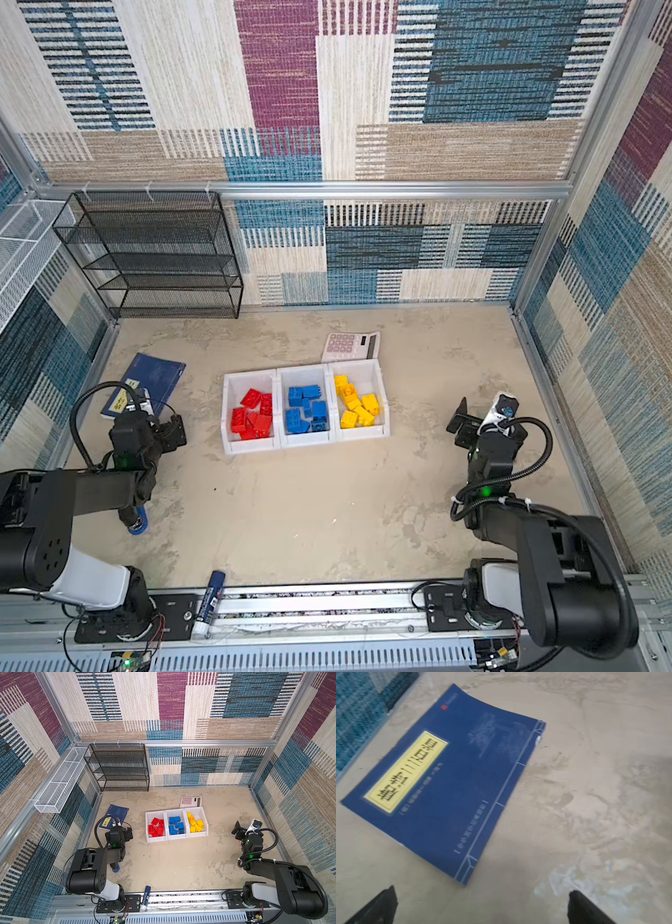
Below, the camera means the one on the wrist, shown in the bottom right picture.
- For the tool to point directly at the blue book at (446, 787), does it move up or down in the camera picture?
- Up.
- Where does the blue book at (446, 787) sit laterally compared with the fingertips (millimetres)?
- Left 34 millimeters.
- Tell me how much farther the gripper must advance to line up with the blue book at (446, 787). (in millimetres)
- ~99 millimeters.
